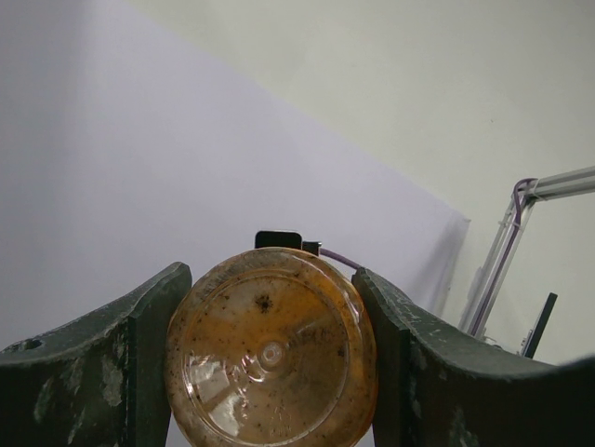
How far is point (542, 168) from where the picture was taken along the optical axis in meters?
0.954

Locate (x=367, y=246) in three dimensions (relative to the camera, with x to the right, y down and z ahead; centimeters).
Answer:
(13.7, 4.4, 78.7)

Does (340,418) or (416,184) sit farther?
(416,184)

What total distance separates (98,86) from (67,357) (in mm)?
723

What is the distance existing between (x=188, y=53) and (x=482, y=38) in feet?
2.246

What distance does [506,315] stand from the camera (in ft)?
2.993

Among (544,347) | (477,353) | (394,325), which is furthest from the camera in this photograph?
(544,347)

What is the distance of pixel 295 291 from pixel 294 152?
0.667m

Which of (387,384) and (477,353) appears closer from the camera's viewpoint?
(477,353)

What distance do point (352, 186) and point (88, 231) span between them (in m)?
0.479

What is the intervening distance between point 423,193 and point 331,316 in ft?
2.544

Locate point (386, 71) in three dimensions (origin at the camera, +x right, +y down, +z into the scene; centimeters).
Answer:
(19.1, -32.6, 86.4)

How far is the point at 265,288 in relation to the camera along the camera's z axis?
0.116m

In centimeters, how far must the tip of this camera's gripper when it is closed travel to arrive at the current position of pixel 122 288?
57.6

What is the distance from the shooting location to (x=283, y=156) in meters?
0.757

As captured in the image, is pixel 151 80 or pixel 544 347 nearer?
pixel 151 80

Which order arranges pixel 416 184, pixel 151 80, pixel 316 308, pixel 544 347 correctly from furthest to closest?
pixel 544 347 → pixel 416 184 → pixel 151 80 → pixel 316 308

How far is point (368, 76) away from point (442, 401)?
863mm

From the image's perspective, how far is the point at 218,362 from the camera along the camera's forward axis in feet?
0.373

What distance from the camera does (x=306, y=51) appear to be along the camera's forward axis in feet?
2.669

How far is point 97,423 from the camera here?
0.246ft

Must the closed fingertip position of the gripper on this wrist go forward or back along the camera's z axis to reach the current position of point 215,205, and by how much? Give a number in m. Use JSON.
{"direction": "forward", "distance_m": 0.557}

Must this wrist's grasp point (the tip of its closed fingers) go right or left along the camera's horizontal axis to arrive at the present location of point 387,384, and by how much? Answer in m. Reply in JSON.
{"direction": "right", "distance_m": 0.031}

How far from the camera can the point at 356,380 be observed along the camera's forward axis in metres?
0.107

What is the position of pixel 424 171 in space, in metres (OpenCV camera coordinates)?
(0.271, -0.110, 0.860)

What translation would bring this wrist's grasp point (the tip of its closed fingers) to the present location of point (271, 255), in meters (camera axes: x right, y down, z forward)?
(0.001, -0.009, -0.032)

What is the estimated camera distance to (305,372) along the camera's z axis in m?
0.113
